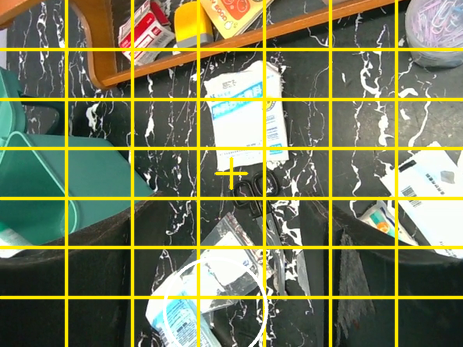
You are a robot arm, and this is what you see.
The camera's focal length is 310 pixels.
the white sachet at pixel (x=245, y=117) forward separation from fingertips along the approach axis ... 7 inches
